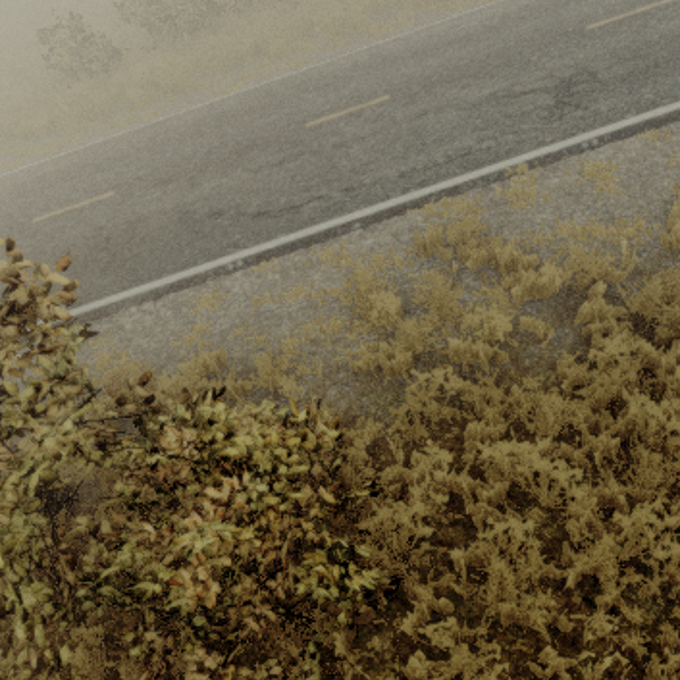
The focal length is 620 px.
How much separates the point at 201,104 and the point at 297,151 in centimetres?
481

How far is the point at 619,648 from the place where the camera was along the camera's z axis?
4.99 meters

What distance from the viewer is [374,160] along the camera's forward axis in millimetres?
11005

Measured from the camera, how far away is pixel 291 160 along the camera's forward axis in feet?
38.1

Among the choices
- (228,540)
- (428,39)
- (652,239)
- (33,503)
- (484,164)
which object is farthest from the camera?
(428,39)

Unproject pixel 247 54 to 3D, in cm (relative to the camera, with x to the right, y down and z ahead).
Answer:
(-265, -786, 1745)

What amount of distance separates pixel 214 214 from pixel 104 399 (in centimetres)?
439

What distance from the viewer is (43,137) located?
16670mm

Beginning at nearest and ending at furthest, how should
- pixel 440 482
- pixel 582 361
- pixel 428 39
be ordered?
pixel 440 482 → pixel 582 361 → pixel 428 39

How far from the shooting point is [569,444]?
6.50m

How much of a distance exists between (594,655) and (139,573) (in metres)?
3.39

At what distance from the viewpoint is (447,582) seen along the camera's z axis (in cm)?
538

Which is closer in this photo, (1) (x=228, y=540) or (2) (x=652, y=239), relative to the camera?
(1) (x=228, y=540)

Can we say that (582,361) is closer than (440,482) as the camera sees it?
No

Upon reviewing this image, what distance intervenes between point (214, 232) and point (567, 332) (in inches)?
229

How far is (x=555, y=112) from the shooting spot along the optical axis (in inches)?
431

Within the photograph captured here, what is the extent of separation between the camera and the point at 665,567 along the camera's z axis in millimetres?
5236

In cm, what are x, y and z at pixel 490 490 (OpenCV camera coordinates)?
(139, 143, 590)

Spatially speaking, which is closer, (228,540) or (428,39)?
(228,540)

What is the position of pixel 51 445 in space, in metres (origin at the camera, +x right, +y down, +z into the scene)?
(-2.20, 0.81, 4.44)

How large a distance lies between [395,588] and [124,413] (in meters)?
4.20

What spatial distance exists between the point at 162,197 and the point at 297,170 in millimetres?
2639

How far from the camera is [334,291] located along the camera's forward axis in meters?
8.74
